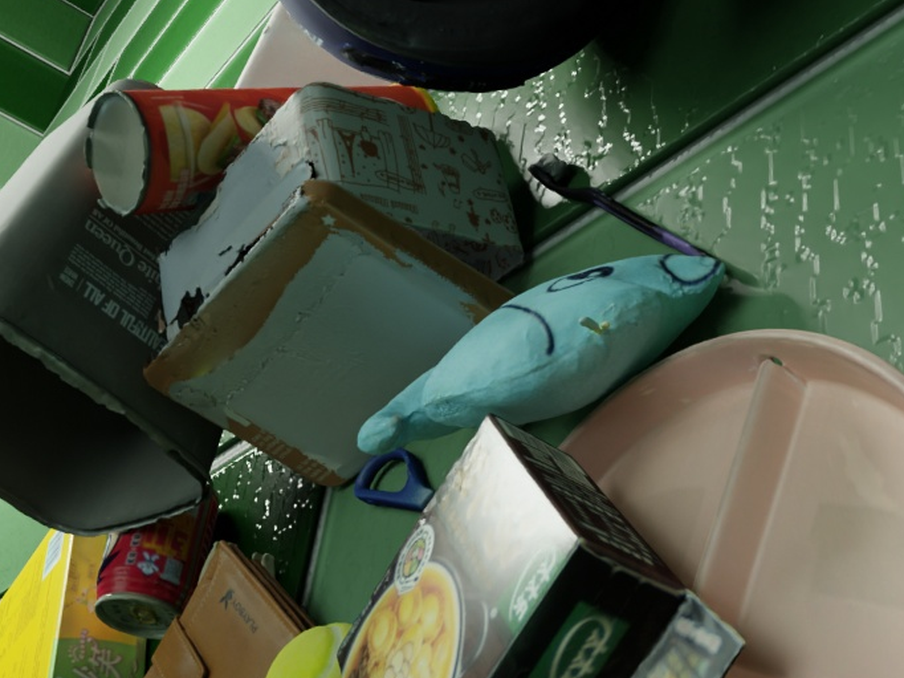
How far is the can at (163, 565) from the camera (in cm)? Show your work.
Edge pixels: (209, 490), (148, 640)
Real size across the line of sight ≈ 10.6 cm
Size in pixels = √((209 - 148)² + (640 - 490)²) = 162 px
Focal length ≈ 1220 px
Depth = focal length × real size / size in pixels = 1220 × 10.6 / 162 = 79.8 cm
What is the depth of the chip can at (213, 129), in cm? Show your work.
Edge pixels: (91, 111), (436, 109)
Real size across the line of sight ≈ 20.2 cm
Size in pixels = √((436 - 91)² + (111 - 109)²) = 345 px
Depth = focal length × real size / size in pixels = 1220 × 20.2 / 345 = 71.4 cm
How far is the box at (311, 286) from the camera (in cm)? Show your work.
Edge pixels: (461, 121), (227, 431)
Real size across the line of sight ≈ 20.1 cm
Size in pixels = √((461 - 227)² + (431 - 121)²) = 388 px
Depth = focal length × real size / size in pixels = 1220 × 20.1 / 388 = 63.2 cm
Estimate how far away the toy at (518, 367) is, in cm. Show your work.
Edge pixels: (358, 448), (724, 265)
Real size across the line of sight ≈ 16.6 cm
Size in pixels = √((724 - 358)² + (448 - 265)²) = 409 px
Depth = focal length × real size / size in pixels = 1220 × 16.6 / 409 = 49.5 cm
